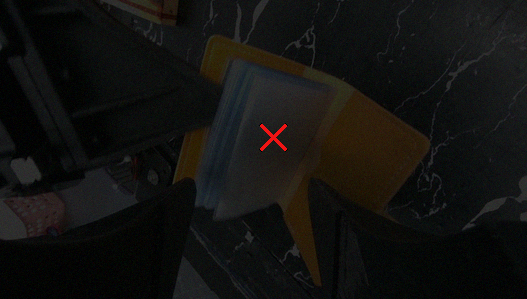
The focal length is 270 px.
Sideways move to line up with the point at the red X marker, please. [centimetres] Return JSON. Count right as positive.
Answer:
{"right_cm": 1.4}
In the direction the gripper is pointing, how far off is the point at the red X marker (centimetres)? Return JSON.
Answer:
{"result_cm": 2.2}
